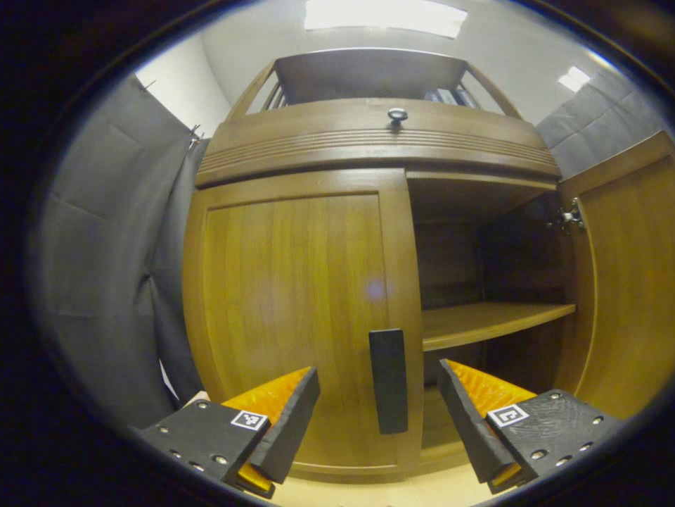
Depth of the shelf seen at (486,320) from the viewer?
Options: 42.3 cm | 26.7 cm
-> 26.7 cm
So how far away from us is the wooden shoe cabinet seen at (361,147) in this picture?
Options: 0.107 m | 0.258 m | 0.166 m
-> 0.258 m
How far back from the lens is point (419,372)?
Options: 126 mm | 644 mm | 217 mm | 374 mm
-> 217 mm
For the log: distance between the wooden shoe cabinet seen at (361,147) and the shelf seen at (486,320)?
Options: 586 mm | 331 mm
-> 331 mm
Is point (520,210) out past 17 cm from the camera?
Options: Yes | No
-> Yes
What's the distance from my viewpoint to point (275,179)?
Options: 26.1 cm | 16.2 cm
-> 26.1 cm
